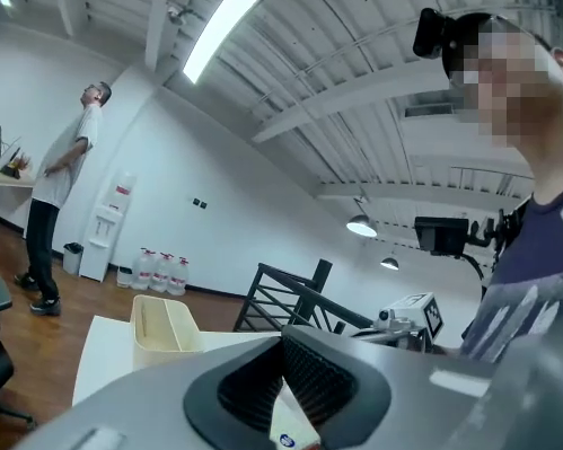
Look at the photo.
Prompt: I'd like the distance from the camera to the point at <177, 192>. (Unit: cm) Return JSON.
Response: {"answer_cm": 200}

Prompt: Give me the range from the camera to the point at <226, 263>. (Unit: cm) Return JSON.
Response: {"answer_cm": 246}

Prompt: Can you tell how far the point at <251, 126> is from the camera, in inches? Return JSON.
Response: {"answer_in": 101}

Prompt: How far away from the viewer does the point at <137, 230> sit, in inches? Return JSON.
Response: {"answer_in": 67}

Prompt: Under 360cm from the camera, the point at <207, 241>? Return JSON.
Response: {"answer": true}

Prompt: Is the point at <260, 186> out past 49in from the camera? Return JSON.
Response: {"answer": true}

